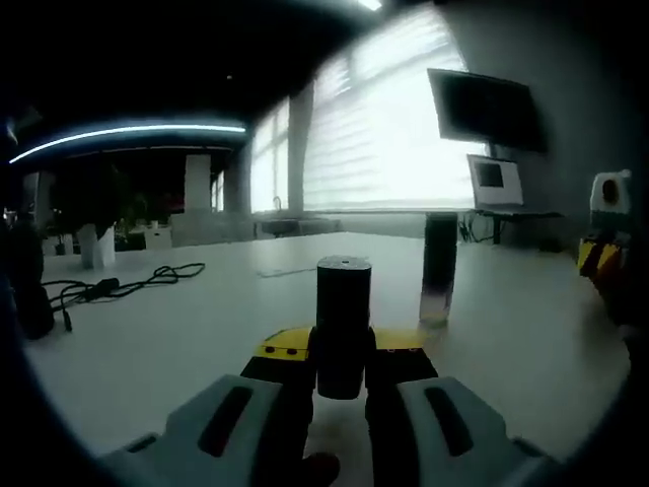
distance from camera to point (x=270, y=171) ... 2.9 m
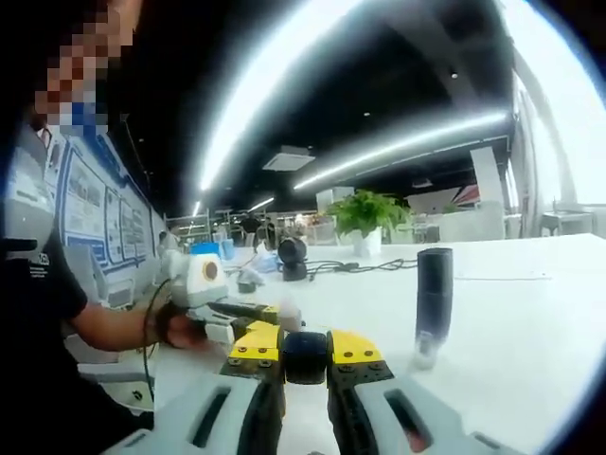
distance from camera to point (x=239, y=79) ... 1.7 m
